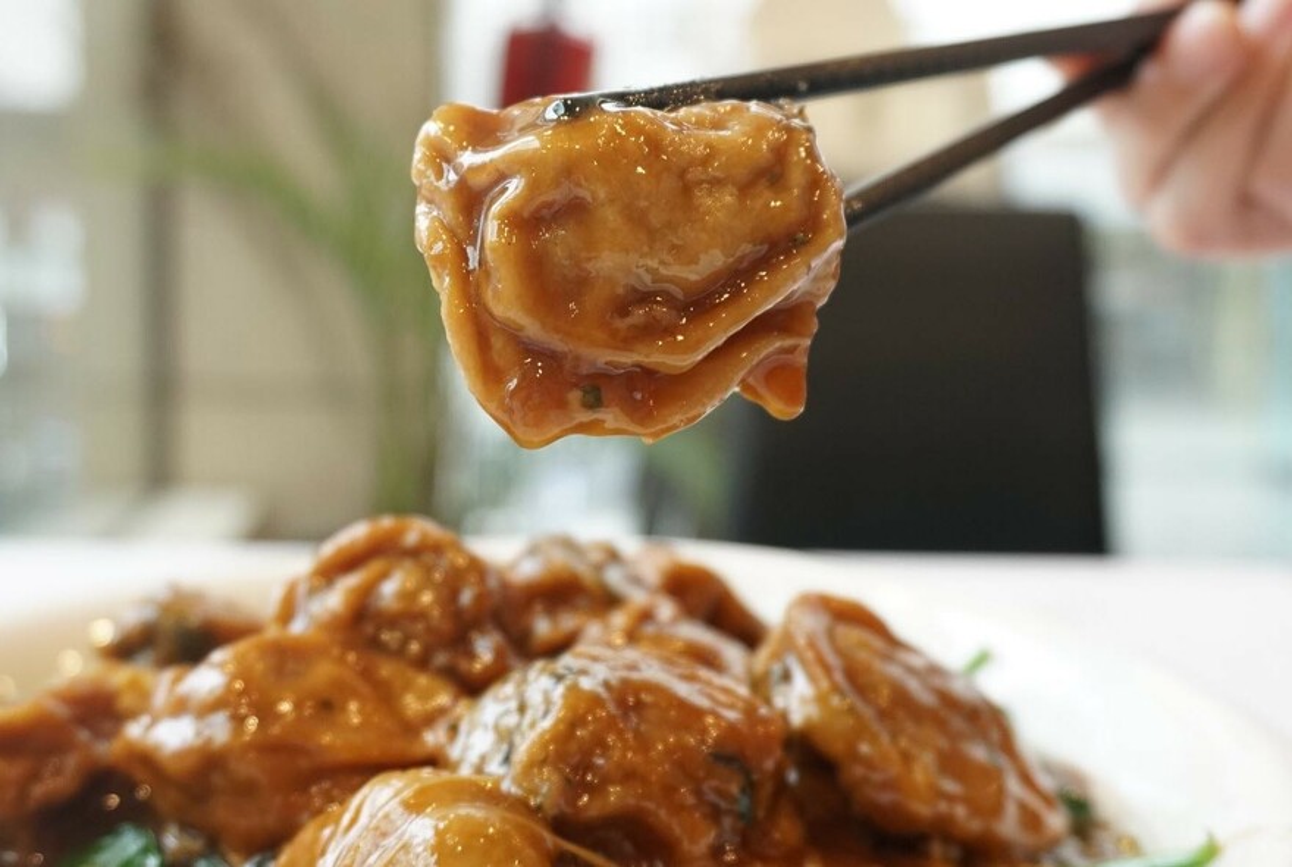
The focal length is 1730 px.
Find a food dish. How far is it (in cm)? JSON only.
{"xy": [627, 259], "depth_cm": 24.3}
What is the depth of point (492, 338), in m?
0.25
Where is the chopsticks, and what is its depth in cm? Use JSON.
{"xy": [978, 146], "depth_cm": 28.7}
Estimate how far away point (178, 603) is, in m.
0.32
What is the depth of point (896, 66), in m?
0.28
